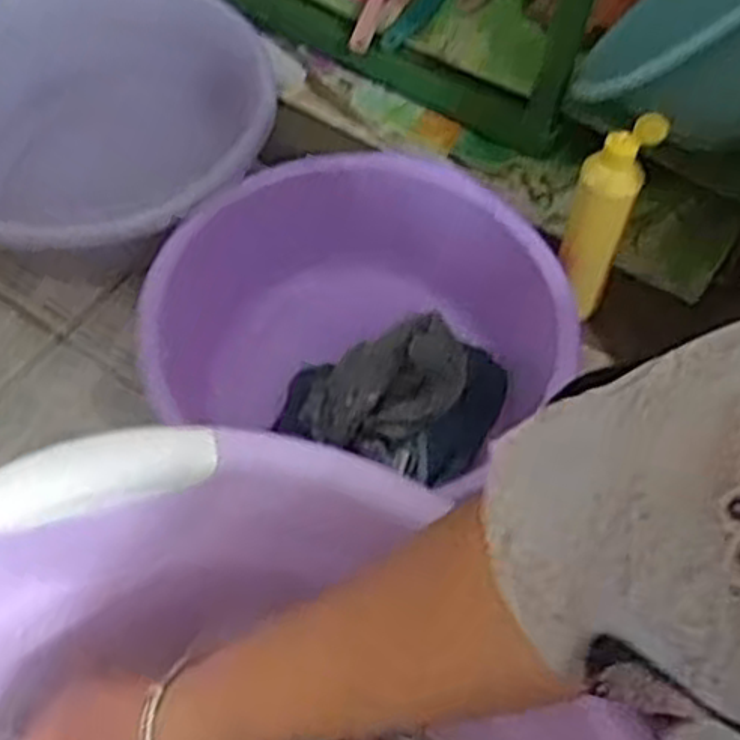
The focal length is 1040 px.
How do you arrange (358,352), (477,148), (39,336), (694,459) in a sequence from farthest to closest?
(477,148)
(39,336)
(358,352)
(694,459)

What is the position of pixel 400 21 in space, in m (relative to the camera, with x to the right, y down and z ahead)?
(0.036, -0.397, 1.155)

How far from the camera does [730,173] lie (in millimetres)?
1057

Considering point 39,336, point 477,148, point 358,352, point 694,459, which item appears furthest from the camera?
point 477,148

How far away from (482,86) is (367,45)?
13.6 cm

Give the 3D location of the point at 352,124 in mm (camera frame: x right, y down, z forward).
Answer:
(-19, -277, 1149)

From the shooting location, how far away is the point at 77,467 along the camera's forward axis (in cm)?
47.6

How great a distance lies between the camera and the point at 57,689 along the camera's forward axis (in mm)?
565

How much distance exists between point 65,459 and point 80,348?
0.553 m

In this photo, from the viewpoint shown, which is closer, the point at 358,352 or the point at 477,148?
the point at 358,352

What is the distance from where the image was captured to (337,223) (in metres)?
0.986

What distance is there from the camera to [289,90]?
3.815 ft

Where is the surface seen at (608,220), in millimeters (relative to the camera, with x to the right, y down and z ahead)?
(206, -130, 896)

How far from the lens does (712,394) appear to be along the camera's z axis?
13.76 inches

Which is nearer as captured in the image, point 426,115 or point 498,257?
point 498,257

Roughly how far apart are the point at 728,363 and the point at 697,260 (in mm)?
771

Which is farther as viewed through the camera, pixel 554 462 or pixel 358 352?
pixel 358 352

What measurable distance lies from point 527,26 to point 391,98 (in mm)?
205

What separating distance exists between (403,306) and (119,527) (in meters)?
0.597

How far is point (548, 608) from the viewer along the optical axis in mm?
358

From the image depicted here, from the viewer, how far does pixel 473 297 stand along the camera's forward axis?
102.3 cm

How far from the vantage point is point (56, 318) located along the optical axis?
1017mm
